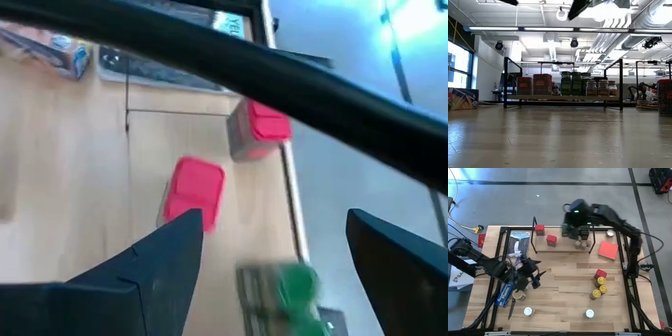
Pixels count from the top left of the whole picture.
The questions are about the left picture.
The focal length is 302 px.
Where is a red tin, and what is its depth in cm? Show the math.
Location: (194, 191)
Endpoints: (166, 188), (220, 198)
Size in the image = √((220 - 166)² + (198 - 188)²) = 55 px
True size ≈ 4.9 cm
Distance from the camera = focal length × true size / size in the image = 302 × 4.9 / 55 = 26.9 cm
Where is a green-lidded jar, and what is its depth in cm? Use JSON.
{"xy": [291, 284], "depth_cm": 25.6}
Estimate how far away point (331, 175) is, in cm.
156.1
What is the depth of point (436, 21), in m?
2.412
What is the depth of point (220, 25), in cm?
49.5
